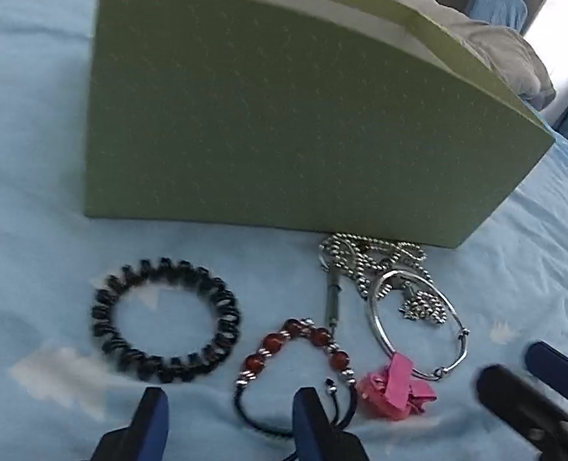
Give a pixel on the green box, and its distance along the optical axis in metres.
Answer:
(286, 117), 0.149 metres

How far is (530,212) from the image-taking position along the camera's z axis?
0.387 meters

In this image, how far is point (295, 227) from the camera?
203 mm

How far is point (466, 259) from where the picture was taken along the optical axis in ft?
0.846

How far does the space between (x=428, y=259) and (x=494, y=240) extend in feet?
0.333

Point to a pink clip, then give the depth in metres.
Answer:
(396, 389), 0.140 metres

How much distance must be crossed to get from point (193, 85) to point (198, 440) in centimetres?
11.8

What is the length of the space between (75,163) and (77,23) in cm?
22.4

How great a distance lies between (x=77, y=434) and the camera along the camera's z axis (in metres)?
0.098

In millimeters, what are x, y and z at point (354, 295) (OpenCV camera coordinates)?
(35, 30, 189)

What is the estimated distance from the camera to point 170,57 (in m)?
0.118

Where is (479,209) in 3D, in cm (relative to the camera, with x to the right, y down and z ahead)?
(12.2, -1.7, 22.8)

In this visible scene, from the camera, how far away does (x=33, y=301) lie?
123 millimetres

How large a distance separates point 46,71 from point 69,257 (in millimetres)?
174

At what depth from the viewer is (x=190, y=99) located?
0.132 meters

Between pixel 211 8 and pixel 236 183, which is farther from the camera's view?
pixel 236 183

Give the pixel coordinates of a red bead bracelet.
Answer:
[299,370]

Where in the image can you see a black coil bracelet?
(164,319)

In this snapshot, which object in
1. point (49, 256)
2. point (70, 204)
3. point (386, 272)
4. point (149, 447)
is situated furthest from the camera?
point (386, 272)

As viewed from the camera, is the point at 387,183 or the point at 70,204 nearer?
the point at 70,204

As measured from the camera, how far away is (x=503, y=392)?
0.439 ft
